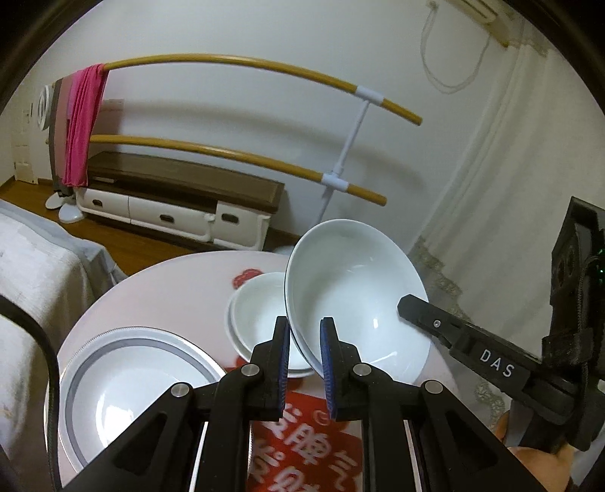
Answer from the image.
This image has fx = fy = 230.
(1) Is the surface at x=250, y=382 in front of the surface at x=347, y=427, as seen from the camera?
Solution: Yep
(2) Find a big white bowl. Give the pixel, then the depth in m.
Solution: x=352, y=299, 0.181 m
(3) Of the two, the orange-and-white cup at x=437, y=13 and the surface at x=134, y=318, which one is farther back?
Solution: I'd need a view that shows the orange-and-white cup, and this one doesn't.
